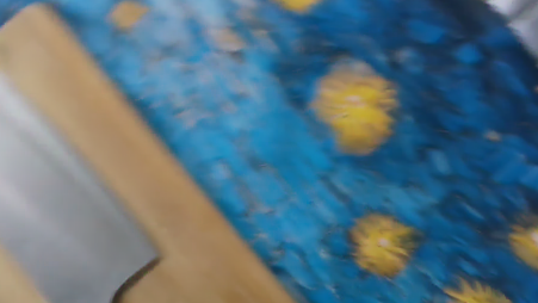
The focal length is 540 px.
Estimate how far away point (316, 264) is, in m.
0.413
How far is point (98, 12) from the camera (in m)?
0.391
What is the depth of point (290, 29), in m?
0.394
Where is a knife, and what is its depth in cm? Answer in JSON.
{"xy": [37, 223], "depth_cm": 38.8}
